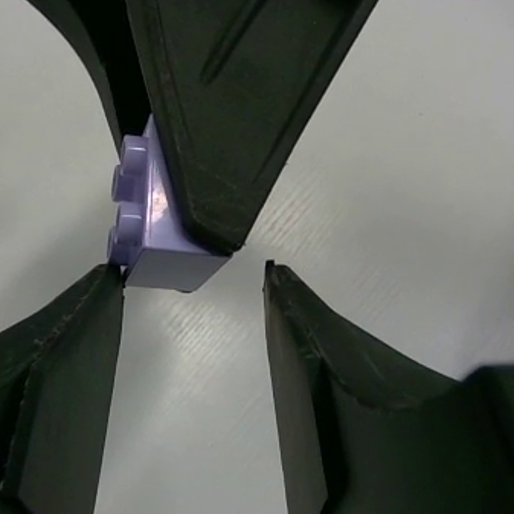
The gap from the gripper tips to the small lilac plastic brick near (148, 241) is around 1.2 in.
